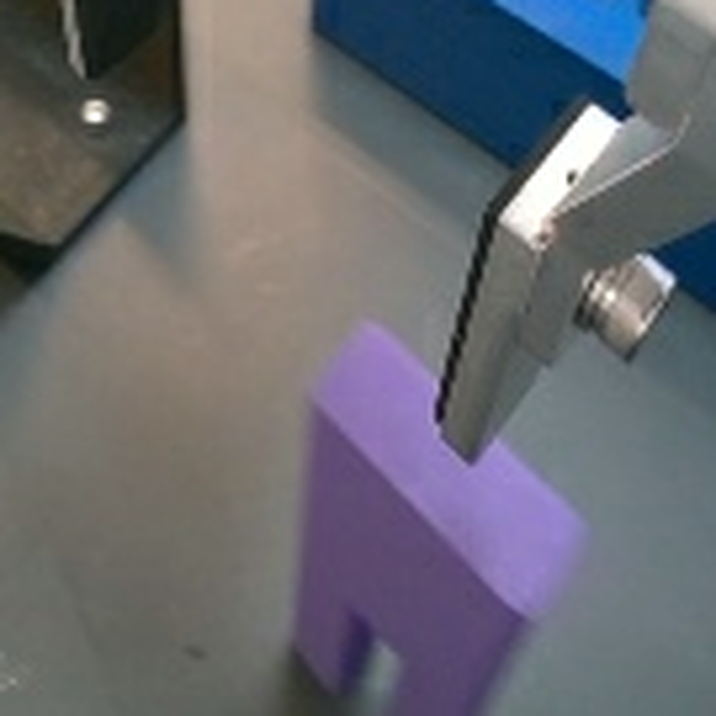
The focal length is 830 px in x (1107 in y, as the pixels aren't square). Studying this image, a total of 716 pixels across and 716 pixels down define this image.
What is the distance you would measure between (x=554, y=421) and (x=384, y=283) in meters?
0.070

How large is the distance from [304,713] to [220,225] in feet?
0.472

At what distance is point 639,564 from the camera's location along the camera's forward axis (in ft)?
0.896

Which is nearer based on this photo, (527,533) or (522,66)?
(527,533)

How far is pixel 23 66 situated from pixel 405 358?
0.786ft

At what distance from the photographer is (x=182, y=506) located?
0.262 meters

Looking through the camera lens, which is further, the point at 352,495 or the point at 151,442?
the point at 151,442

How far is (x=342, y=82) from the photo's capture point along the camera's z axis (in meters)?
0.359

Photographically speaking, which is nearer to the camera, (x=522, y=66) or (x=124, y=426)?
(x=124, y=426)

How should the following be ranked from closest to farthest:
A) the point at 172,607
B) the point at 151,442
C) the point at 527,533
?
1. the point at 527,533
2. the point at 172,607
3. the point at 151,442

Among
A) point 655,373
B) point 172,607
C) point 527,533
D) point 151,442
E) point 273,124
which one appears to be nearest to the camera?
point 527,533

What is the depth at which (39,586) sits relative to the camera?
244 mm

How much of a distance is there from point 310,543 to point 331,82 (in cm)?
20.0

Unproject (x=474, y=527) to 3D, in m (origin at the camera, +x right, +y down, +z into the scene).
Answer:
(0.021, 0.024, 0.157)

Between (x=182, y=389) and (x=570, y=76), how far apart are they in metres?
0.162

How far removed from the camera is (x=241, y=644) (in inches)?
9.63

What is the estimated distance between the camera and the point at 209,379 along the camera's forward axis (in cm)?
28.4

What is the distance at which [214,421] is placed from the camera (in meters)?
0.277

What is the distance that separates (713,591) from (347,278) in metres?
0.142

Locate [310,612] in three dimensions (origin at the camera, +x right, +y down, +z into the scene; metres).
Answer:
(-0.013, 0.051, 0.223)

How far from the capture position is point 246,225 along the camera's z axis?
317 mm

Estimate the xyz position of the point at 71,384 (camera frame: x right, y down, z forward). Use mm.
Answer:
(-99, 7, 277)

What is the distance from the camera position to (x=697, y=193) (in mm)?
96
